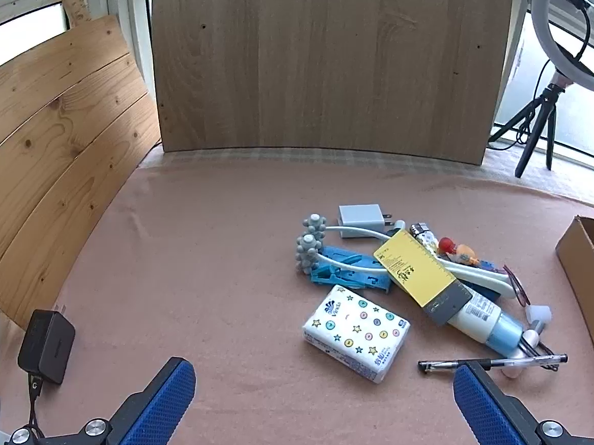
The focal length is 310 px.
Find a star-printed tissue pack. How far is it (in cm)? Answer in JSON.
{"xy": [356, 333], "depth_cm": 24.1}
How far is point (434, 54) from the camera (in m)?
0.365
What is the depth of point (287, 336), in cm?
26.7
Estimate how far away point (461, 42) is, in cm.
34.6
